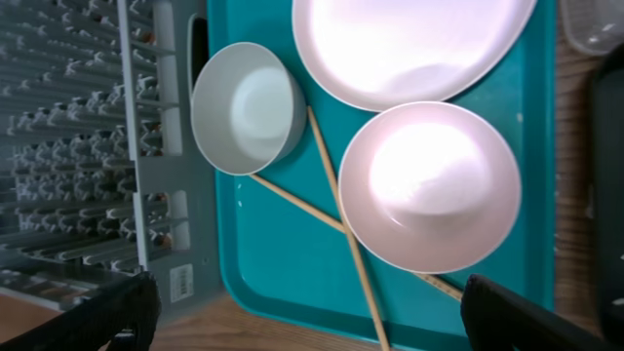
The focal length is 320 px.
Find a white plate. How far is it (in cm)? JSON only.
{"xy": [393, 53], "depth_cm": 26.4}
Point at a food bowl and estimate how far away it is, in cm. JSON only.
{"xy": [430, 186], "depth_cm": 25.7}
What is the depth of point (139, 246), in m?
0.285
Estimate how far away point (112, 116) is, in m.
0.415
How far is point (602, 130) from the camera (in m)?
0.207
